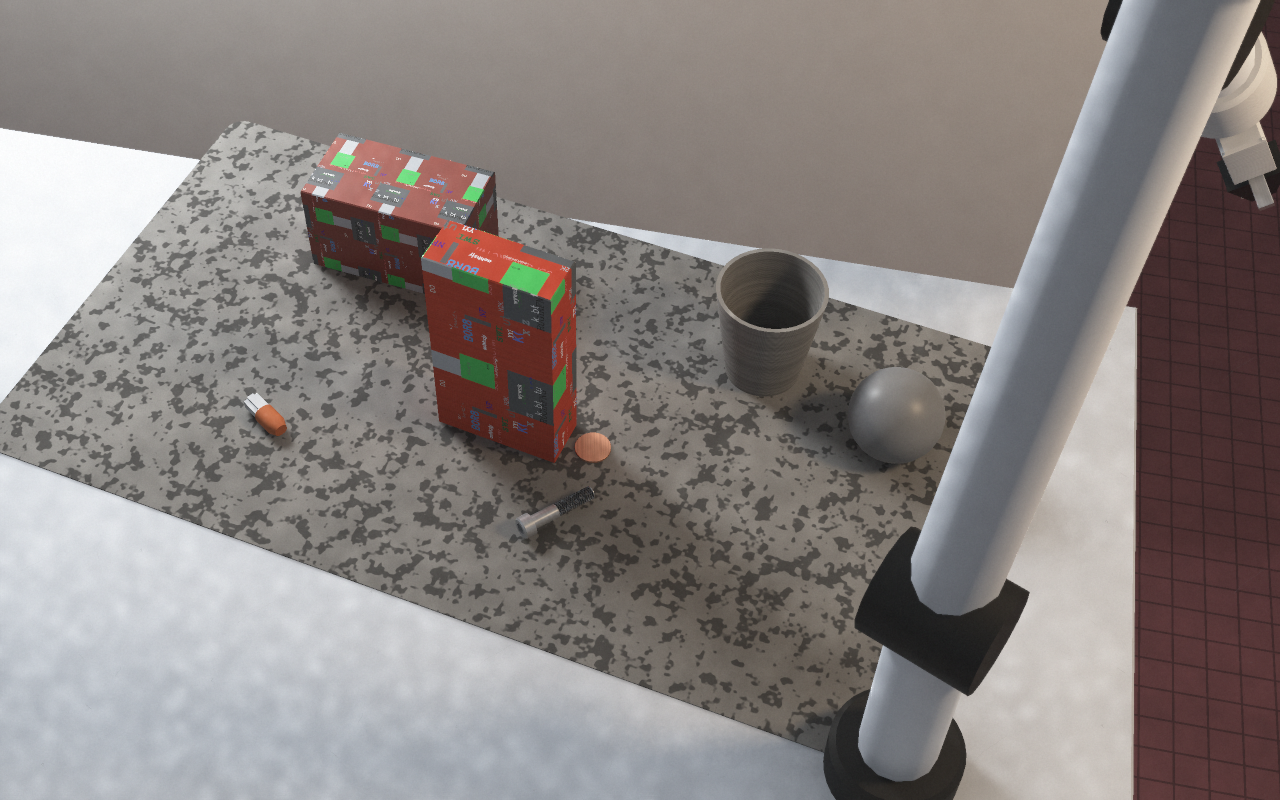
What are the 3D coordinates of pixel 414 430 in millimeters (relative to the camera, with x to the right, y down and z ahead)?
(-159, 21, 1167)

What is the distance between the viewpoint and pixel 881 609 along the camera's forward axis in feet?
2.79

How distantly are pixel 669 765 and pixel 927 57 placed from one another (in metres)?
0.79

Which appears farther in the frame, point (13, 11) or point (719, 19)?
point (13, 11)

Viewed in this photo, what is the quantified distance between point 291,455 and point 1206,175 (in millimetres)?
1815

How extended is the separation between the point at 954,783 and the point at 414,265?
1.770ft

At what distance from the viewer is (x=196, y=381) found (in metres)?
1.19

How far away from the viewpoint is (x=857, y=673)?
3.463 feet

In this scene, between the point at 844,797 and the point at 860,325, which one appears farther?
the point at 860,325

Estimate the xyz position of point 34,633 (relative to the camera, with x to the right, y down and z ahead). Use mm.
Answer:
(-386, 149, 1059)

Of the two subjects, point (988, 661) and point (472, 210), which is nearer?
point (988, 661)

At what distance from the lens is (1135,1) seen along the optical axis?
0.63 metres

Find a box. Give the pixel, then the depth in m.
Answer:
(502,339), 1.069 m

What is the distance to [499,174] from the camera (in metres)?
1.76

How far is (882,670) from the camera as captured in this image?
90.8 centimetres

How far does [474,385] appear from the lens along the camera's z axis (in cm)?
112.1

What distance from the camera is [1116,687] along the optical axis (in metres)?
1.05

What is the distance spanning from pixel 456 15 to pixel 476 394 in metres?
0.60

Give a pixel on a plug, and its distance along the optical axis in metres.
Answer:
(265,415), 1.155 metres
